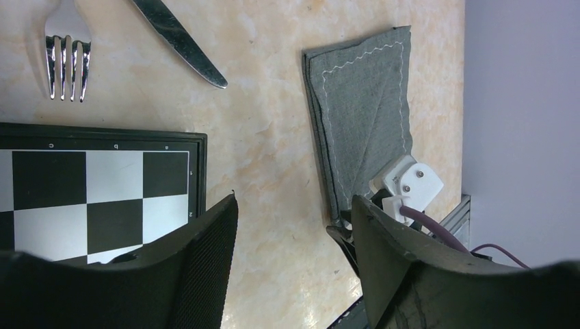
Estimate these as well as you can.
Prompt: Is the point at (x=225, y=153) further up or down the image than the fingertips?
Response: The point at (x=225, y=153) is further up in the image.

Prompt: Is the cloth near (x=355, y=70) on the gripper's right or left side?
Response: Going by the photo, right.

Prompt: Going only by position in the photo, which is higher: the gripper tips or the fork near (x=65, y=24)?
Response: The fork near (x=65, y=24) is higher in the photo.

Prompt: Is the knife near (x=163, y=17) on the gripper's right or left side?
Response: Going by the photo, left.

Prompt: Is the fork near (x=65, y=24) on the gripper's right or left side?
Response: Going by the photo, left.

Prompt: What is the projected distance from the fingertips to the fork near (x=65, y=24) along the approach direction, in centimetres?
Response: Roughly 11.2 centimetres ahead of the tips.

